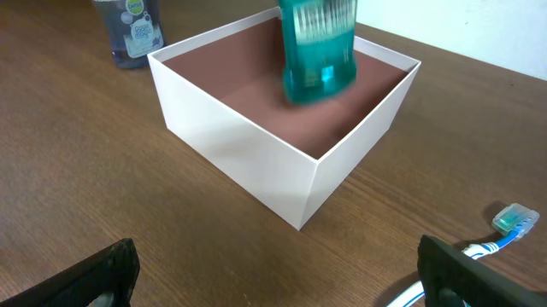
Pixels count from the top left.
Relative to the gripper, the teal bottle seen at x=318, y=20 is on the right.
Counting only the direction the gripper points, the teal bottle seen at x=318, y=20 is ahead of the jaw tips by 7 in.
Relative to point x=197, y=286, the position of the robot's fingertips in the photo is higher.
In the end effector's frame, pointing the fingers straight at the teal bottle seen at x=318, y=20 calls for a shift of 2 in right and 3 in up.
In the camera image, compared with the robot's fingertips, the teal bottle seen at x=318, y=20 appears higher.
